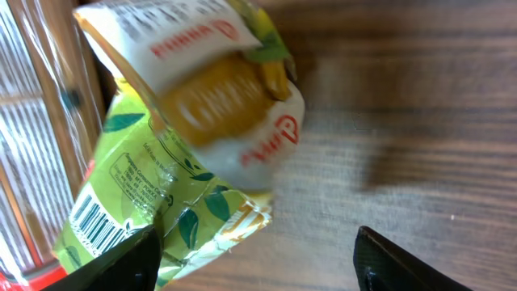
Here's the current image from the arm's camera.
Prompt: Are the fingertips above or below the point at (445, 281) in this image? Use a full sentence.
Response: The fingertips appear above the point at (445, 281) in the image.

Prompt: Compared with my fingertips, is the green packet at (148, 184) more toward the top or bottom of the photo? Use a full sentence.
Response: The green packet at (148, 184) is nearer the top of the photo than the fingertips.

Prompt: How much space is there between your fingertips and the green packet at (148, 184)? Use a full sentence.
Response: The green packet at (148, 184) is located 4.3cm from the end effector's fingertips.

